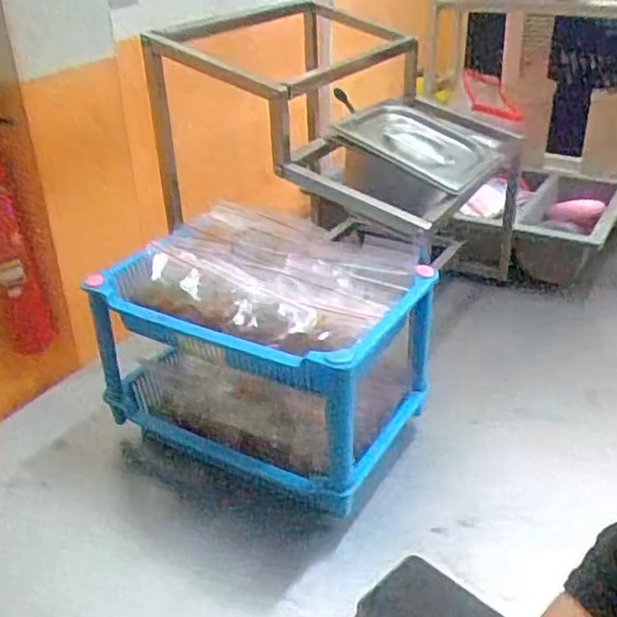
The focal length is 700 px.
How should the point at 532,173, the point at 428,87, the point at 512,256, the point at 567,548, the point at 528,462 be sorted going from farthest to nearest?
the point at 428,87
the point at 532,173
the point at 512,256
the point at 528,462
the point at 567,548

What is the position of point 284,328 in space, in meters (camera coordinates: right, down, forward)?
(-0.023, 0.019, 0.675)

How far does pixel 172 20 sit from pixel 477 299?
177.0cm

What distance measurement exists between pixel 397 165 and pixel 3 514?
564 mm

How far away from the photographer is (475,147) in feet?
2.986

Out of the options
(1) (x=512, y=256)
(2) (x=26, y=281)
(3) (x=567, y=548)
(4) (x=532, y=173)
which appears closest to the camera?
(3) (x=567, y=548)

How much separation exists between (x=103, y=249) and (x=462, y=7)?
1177 millimetres

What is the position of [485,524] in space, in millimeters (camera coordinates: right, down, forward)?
(171, 210, 680)

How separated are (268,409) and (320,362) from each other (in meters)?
0.182

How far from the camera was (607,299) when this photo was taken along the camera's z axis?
107.0 cm

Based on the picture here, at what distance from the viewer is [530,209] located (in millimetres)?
1136

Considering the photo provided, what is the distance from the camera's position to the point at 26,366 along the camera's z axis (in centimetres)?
193.6

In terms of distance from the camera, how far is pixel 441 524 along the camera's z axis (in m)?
0.673

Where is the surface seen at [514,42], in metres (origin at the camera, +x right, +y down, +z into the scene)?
(0.360, -0.463, 1.210)

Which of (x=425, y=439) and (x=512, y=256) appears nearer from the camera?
(x=425, y=439)

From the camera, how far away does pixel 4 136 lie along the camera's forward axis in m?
1.625

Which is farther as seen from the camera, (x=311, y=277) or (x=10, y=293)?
(x=10, y=293)

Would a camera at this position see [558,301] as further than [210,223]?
Yes

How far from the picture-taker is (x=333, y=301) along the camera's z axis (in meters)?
0.690

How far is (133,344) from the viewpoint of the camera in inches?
29.74

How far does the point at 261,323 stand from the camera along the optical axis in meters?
0.687

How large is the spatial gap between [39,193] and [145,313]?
1.241 metres

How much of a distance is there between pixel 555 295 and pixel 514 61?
1.524ft
